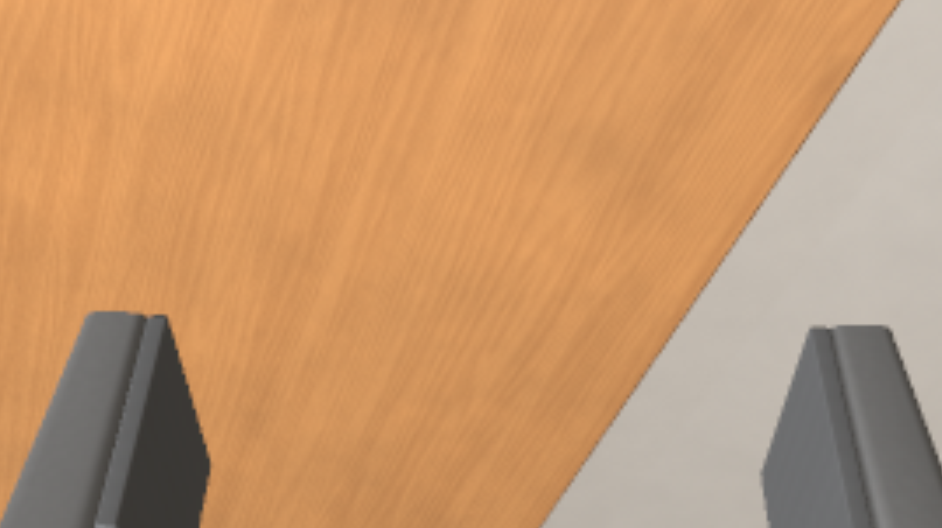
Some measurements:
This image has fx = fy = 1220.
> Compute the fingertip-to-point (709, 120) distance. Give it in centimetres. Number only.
35.6
